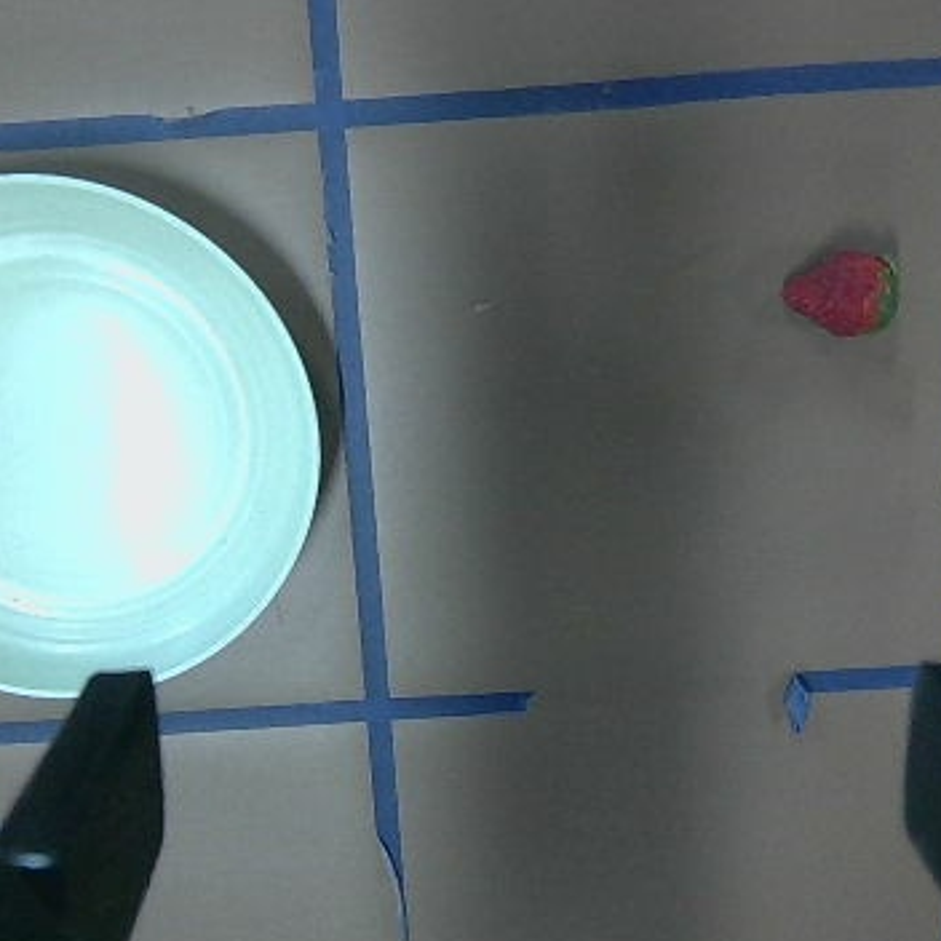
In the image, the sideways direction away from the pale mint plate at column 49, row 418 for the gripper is right.
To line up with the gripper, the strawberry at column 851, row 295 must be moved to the left in this image.
